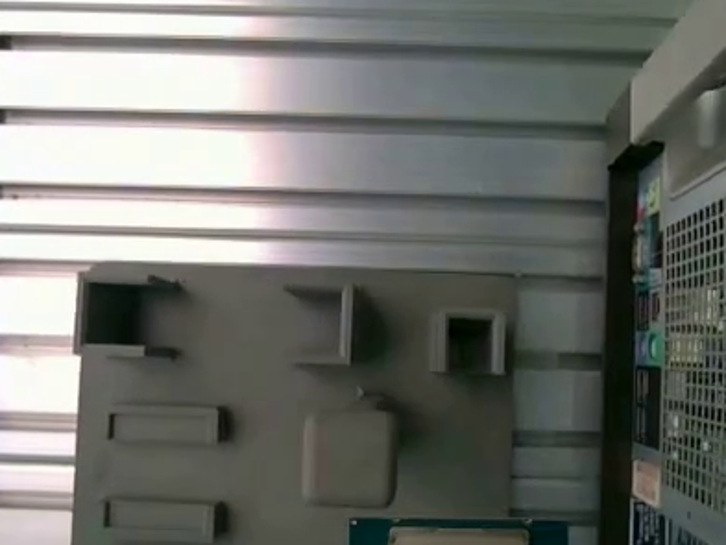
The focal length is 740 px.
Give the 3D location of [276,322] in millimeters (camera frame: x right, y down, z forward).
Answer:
(-43, 25, 373)

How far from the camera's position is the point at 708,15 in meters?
0.236

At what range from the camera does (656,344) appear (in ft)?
1.047

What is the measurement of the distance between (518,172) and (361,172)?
0.267 ft

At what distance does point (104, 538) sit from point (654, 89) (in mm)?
329

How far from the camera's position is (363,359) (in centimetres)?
36.8

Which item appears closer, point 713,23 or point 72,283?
point 713,23

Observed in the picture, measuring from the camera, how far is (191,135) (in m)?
0.395

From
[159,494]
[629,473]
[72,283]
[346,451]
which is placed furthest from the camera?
[72,283]

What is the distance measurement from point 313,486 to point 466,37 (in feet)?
0.856

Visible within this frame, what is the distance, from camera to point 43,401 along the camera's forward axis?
0.385 metres

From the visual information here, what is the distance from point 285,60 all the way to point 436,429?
0.208 meters

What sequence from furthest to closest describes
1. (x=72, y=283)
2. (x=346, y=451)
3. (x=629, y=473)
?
(x=72, y=283)
(x=629, y=473)
(x=346, y=451)

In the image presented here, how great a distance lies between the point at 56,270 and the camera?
39.4 centimetres

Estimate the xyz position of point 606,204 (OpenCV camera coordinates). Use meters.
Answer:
(0.122, -0.034, 0.361)

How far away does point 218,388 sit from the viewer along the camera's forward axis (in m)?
0.371

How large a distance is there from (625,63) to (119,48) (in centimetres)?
26.7

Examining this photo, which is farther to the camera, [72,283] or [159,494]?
[72,283]

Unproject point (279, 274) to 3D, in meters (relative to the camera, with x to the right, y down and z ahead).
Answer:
(-0.042, 0.001, 0.377)

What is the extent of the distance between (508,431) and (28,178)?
28.1cm

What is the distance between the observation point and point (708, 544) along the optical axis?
250 mm

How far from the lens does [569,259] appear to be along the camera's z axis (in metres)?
0.374

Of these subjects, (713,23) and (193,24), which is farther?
(193,24)
